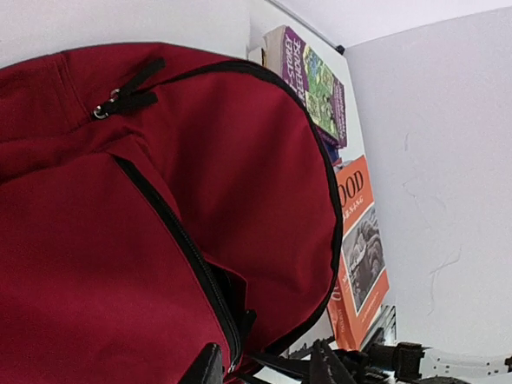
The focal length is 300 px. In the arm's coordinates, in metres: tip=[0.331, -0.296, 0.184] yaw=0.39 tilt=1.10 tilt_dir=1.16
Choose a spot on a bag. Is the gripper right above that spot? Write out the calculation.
Bag: at (141, 284)
Spot straight below the gripper: (142, 319)
Error right in the image ≈ -0.001 m
Error up in the image ≈ 0.020 m
Image right, in the arm's axes = (cos(yaw), sin(yaw)) = (cos(0.39), sin(0.39)) = (0.925, 0.380)
Image up, in the arm's axes = (-sin(yaw), cos(yaw)) = (-0.380, 0.925)
Move = error right × image right + error up × image up = -0.001 × (0.925, 0.380) + 0.020 × (-0.380, 0.925) = (-0.009, 0.018) m
Goal = tip + move = (0.331, -0.296) + (-0.009, 0.018) = (0.322, -0.278) m
Length of the move = √((-0.009)² + 0.018²) = 0.02012 m
Lined up (within 0.02 m)? 0.02012 ≥ 0.02, so no
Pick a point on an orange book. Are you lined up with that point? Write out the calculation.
Orange book: at (361, 288)
Spot straight below the gripper: (142, 319)
Error right in the image ≈ 0.366 m
Error up in the image ≈ -0.003 m
Image right, in the arm's axes = (cos(yaw), sin(yaw)) = (cos(0.39), sin(0.39)) = (0.925, 0.380)
Image up, in the arm's axes = (-sin(yaw), cos(yaw)) = (-0.380, 0.925)
Move = error right × image right + error up × image up = 0.366 × (0.925, 0.380) + (-0.003) × (-0.380, 0.925) = (0.340, 0.136) m
Goal = tip + move = (0.331, -0.296) + (0.340, 0.136) = (0.671, -0.160) m
Length of the move = √(0.340² + 0.136²) = 0.366 m
Lined up (within 0.02 m)? 0.366 ≥ 0.02, so no
